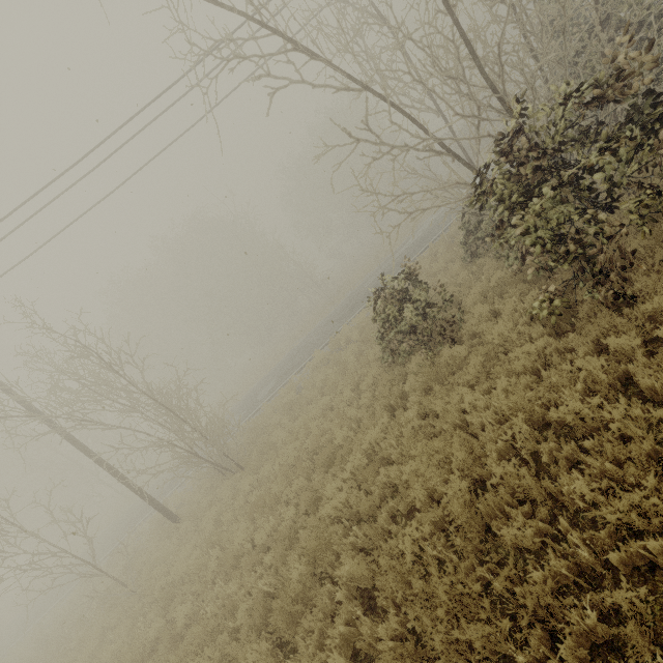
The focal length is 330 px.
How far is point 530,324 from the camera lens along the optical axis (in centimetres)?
722

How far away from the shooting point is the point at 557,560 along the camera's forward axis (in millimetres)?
3514

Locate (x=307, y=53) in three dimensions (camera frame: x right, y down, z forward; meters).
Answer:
(-0.50, -5.70, 6.80)

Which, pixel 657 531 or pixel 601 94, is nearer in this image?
pixel 657 531

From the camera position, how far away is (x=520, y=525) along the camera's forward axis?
4.26 metres

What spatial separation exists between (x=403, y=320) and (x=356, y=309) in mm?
11382

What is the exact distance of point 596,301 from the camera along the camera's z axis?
5.76 meters

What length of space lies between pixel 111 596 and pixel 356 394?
35.3ft

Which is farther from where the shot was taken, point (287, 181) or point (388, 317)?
point (287, 181)

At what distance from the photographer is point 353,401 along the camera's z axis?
10750mm

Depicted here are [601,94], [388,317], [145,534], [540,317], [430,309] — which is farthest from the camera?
[145,534]

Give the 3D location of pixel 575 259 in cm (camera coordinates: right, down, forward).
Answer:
(434, -128, 589)

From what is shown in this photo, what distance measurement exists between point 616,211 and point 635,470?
715 centimetres

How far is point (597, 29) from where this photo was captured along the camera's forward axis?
20.4 feet

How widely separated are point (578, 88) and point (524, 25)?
3750 mm

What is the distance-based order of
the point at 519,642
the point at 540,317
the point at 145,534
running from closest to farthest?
the point at 519,642
the point at 540,317
the point at 145,534

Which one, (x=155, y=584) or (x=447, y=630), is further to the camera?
(x=155, y=584)

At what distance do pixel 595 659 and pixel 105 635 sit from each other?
47.2 feet

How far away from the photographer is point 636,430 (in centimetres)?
369

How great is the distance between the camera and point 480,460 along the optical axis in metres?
5.34

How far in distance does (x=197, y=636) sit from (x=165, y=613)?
106 inches

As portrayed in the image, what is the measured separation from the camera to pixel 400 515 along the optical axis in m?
5.99

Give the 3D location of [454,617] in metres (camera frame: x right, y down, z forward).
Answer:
(1.42, 3.31, 3.83)
